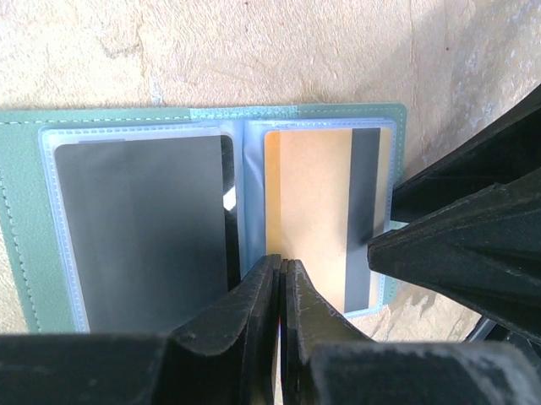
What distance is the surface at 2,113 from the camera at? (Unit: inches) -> It's 4.5 inches away.
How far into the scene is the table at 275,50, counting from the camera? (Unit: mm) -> 141 millimeters or so.
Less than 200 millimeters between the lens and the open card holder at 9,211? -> yes
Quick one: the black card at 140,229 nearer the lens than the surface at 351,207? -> yes
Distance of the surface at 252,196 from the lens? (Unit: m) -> That's 0.141 meters.
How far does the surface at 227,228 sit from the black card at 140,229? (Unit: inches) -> Approximately 1.2 inches.
